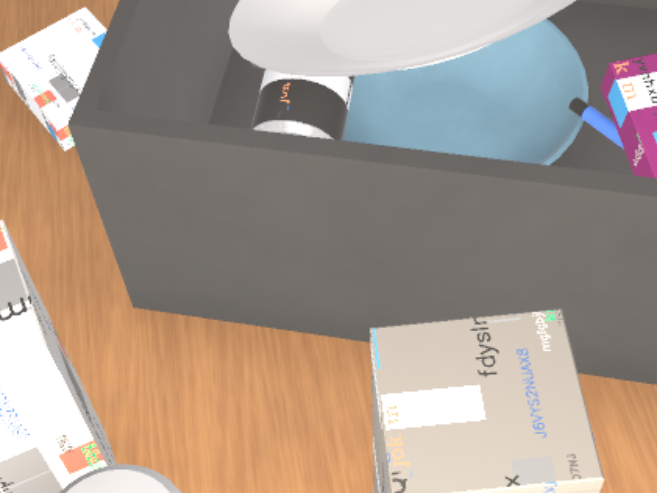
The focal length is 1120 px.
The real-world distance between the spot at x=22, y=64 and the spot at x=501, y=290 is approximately 364 mm.
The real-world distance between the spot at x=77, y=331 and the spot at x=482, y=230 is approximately 260 mm.
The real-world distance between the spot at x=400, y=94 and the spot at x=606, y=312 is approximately 233 mm.
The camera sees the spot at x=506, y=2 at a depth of 580 mm.
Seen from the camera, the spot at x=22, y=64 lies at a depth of 740 mm.
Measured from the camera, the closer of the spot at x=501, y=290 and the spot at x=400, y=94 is the spot at x=501, y=290.
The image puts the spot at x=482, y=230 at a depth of 533 mm.
